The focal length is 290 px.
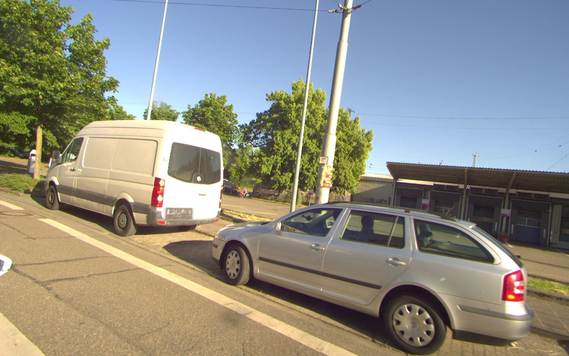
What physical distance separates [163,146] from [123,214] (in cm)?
183

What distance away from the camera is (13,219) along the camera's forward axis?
6550mm

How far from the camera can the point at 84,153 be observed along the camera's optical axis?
769 cm

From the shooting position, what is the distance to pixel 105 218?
27.9 ft

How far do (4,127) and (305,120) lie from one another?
21.5m

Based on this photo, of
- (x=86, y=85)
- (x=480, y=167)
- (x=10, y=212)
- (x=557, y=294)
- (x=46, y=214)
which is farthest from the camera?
(x=480, y=167)

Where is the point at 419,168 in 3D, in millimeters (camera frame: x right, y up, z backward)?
(11581, 1482, -25352)

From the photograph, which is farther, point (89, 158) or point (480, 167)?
point (480, 167)

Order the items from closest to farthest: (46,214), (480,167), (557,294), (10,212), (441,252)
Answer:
(441,252) → (557,294) → (10,212) → (46,214) → (480,167)

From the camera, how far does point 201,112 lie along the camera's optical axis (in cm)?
3619

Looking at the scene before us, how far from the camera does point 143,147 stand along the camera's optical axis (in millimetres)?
6461

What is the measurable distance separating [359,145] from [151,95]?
25724 mm

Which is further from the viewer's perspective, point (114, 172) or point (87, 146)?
point (87, 146)

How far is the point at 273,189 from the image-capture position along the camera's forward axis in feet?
109

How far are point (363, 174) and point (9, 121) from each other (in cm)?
3115

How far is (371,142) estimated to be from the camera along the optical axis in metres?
34.7

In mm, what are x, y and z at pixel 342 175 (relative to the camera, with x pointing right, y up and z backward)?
(6372, 1172, -32817)

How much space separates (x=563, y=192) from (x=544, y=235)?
386 centimetres

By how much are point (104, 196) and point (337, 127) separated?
603 centimetres

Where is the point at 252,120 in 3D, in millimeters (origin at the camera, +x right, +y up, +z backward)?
(-4449, 8379, -39128)

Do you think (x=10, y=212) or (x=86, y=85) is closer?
(x=10, y=212)

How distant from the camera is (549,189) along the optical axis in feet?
74.6

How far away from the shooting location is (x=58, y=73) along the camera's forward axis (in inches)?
419
